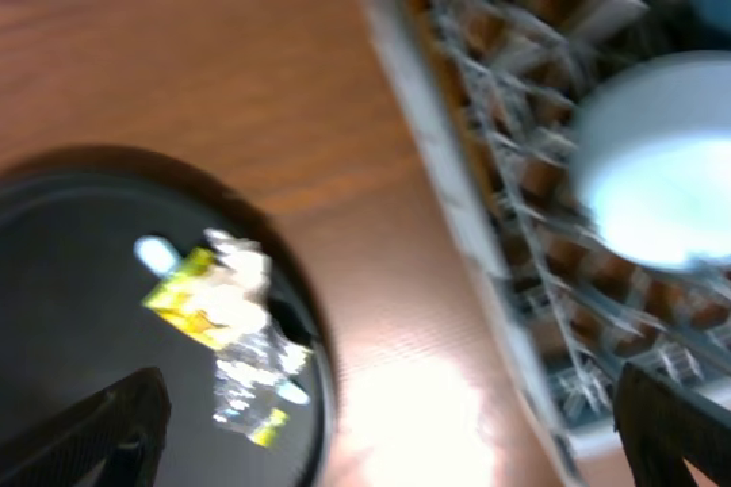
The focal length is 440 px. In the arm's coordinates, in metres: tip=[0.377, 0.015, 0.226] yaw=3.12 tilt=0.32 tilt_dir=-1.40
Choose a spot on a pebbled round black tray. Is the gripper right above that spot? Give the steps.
Pebbled round black tray: at (62, 332)
Going straight down, the gripper lands at: (413, 252)
Offset right in the image ≈ -0.286 m
Offset up in the image ≈ -0.070 m
Image right, in the arm's axes = (cos(yaw), sin(yaw)) = (cos(3.12), sin(3.12)) = (-1.000, 0.022)
Image up, in the arm's axes = (-sin(yaw), cos(yaw)) = (-0.022, -1.000)
Move = offset right · image right + offset up · image up = -0.286 · (-1.000, 0.022) + (-0.070) · (-0.022, -1.000) = (0.288, 0.064) m
Target = tip + move = (0.377, 0.015) + (0.288, 0.064) = (0.665, 0.079) m
Distance to move = √(0.288² + 0.064²) = 0.295 m
Lined up (within 0.02 m)? 0.295 ≥ 0.02, so no
